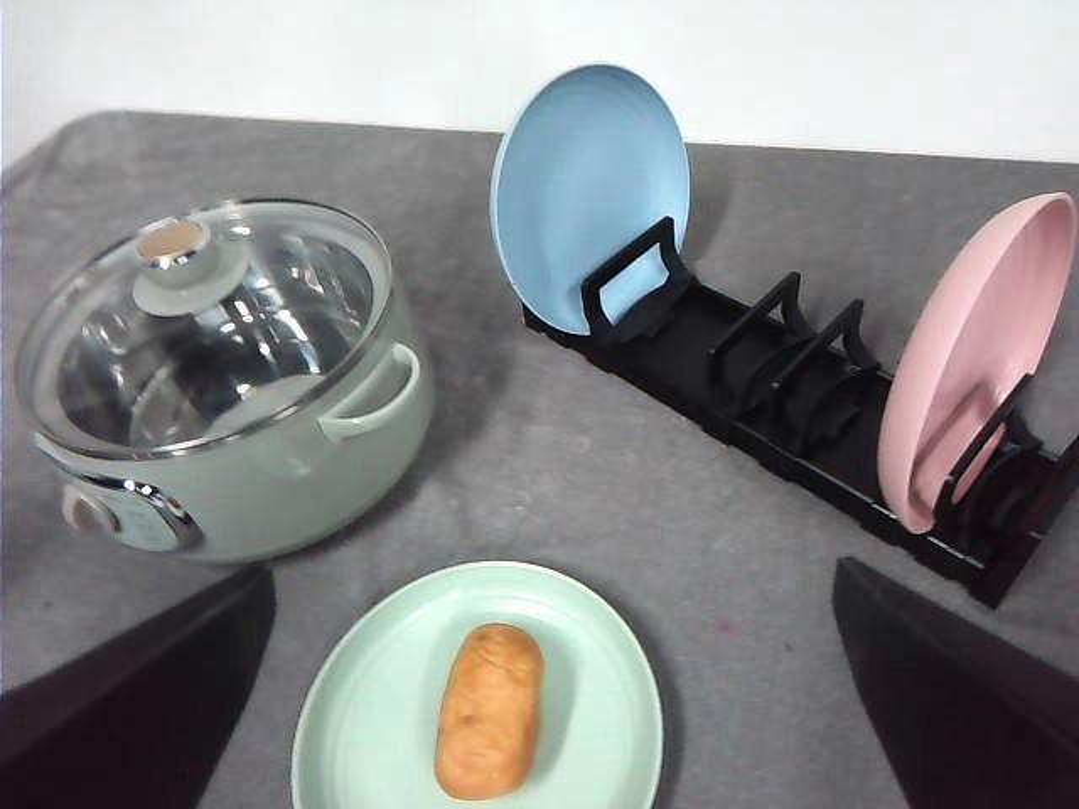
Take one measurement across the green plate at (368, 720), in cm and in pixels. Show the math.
True span: about 19.5 cm
Edge pixels: (312, 685), (654, 685)
Span in pixels = 654 - 312 = 342 px
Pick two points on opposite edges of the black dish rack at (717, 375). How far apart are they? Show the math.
True span: about 12.9 cm
Edge pixels: (760, 461), (858, 300)
Span in pixels = sqrt((858 - 760)^2 + (461 - 300)^2) = 188 px
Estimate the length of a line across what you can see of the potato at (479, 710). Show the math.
True span: about 5.1 cm
Edge pixels: (442, 707), (539, 716)
Span in pixels = sqrt((539 - 442)^2 + (716 - 707)^2) = 97 px
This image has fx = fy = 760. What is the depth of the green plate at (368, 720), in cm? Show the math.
Depth = focal length * true span / span in pixels = 760 * 19.5 / 342 = 43.3 cm
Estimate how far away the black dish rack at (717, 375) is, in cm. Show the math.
Depth = focal length * true span / span in pixels = 760 * 12.9 / 188 = 52.1 cm
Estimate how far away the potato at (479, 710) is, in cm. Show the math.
Depth = focal length * true span / span in pixels = 760 * 5.1 / 97 = 40.0 cm
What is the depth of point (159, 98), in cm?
98.2
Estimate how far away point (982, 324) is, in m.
0.465
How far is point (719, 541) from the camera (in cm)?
50.3
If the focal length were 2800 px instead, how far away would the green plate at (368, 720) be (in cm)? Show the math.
Depth = focal length * true span / span in pixels = 2800 * 19.5 / 342 = 159.6 cm
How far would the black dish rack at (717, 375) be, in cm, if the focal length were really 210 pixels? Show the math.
Depth = focal length * true span / span in pixels = 210 * 12.9 / 188 = 14.4 cm
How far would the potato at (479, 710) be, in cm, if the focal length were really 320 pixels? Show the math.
Depth = focal length * true span / span in pixels = 320 * 5.1 / 97 = 16.8 cm
